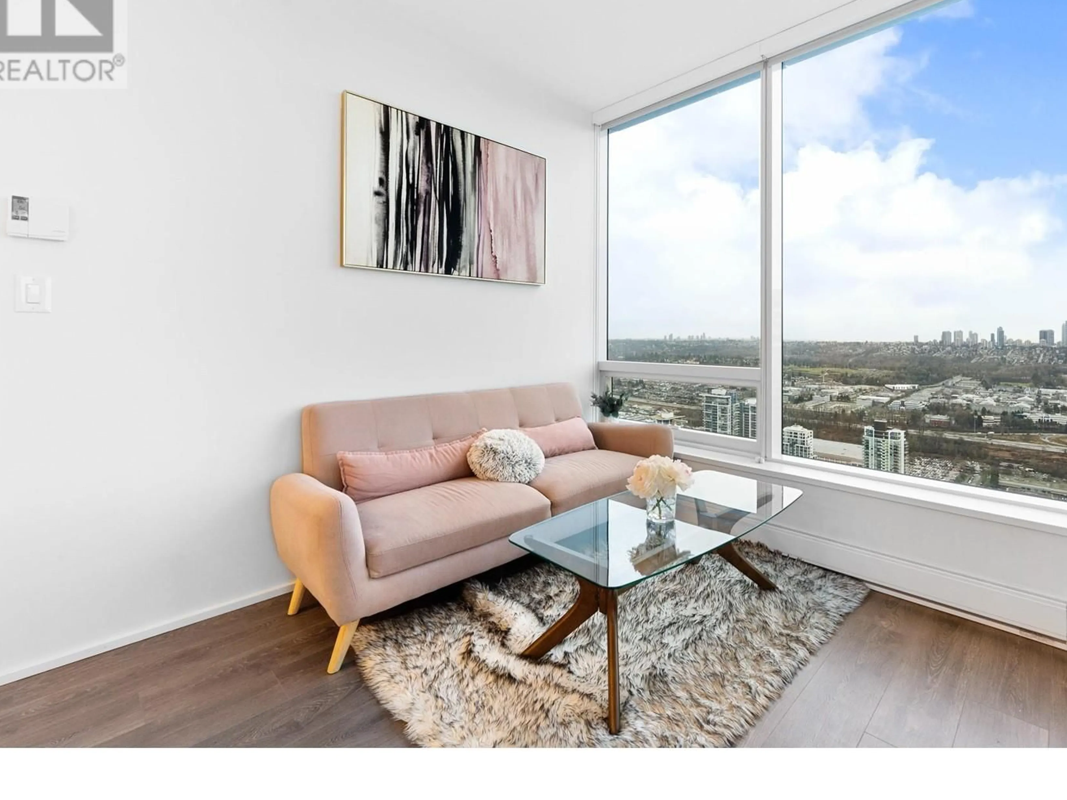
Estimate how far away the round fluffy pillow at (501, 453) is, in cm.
254.5
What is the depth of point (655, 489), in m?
1.971
